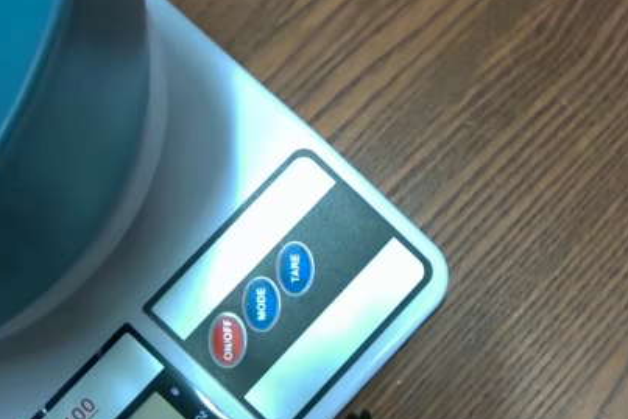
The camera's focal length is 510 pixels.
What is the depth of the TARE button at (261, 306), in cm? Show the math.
True size ≈ 1.5 cm
Opposite edges: (261, 278), (261, 330)
Size in the image = 330 − 278 = 52 px
Depth = focal length × true size / size in the image = 510 × 1.5 / 52 = 14.7 cm
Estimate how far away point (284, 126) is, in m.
0.15
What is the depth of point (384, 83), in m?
0.18
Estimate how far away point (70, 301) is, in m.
0.15
